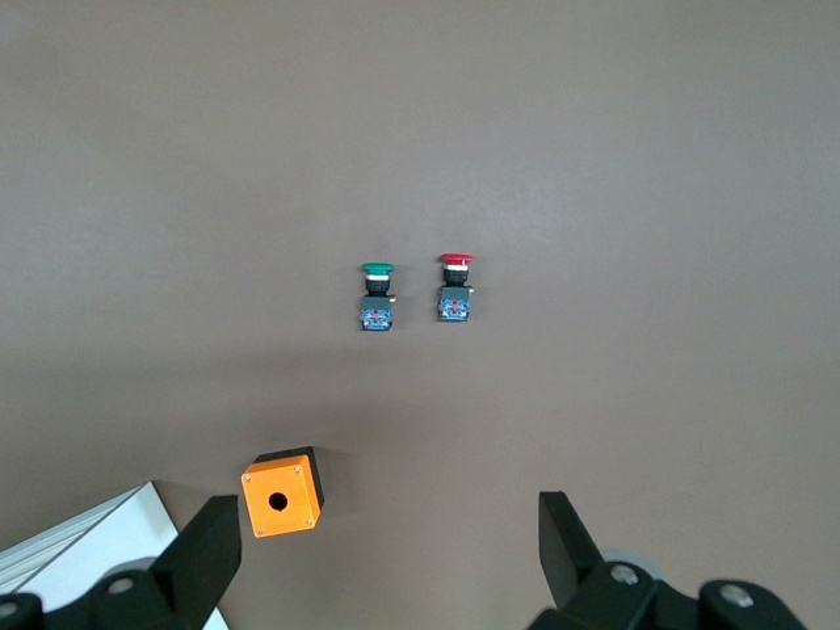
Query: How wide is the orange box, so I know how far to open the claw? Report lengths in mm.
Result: approximately 85 millimetres
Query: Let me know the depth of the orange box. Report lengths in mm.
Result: approximately 588 millimetres
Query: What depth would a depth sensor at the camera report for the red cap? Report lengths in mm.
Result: approximately 594 millimetres
